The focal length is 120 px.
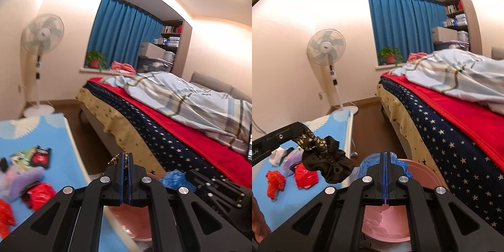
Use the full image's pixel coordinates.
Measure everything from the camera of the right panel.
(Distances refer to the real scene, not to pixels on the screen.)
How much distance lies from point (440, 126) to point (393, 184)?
206 mm

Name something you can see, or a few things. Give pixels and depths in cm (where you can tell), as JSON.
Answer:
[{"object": "low blue table", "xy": [294, 196], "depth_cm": 23.4}, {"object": "pink bin", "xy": [423, 174], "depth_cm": 31.8}, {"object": "black floral-print cloth", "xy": [326, 157]}, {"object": "white pedestal fan", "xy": [326, 47], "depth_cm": 96.2}, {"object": "potted plant", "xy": [390, 55], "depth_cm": 159.4}, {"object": "blue plastic liner", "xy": [404, 164]}]

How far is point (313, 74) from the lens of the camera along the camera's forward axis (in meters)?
1.136

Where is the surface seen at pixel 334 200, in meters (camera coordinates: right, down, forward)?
(-0.027, 0.045, 0.059)

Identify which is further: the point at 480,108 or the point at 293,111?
the point at 293,111

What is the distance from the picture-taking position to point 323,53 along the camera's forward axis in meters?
1.014

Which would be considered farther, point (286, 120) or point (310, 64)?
point (310, 64)

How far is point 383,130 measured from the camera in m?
1.096

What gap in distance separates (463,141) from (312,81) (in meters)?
1.393

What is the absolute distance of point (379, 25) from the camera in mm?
1639

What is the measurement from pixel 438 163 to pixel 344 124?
1.377 feet

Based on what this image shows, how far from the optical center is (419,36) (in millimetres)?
1766

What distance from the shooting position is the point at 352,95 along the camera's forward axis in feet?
5.300

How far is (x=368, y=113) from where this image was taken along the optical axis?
146.7 cm

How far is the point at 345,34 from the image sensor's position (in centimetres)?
118.2

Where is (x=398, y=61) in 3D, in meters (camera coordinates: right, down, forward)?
(0.301, -1.000, 1.652)

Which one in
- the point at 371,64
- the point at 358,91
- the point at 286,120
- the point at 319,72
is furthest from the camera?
the point at 358,91

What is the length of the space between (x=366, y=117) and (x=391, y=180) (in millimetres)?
1311
